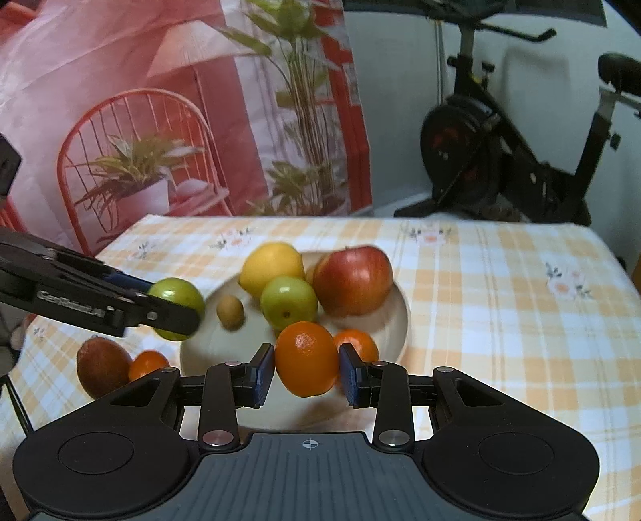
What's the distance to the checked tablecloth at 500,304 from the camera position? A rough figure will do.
23 centimeters
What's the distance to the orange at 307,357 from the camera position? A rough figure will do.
14 centimeters
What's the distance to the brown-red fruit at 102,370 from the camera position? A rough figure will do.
21 centimeters
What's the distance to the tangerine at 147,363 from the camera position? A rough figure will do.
23 centimeters
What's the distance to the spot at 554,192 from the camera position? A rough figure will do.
68 centimeters
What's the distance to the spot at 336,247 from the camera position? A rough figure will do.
36 centimeters
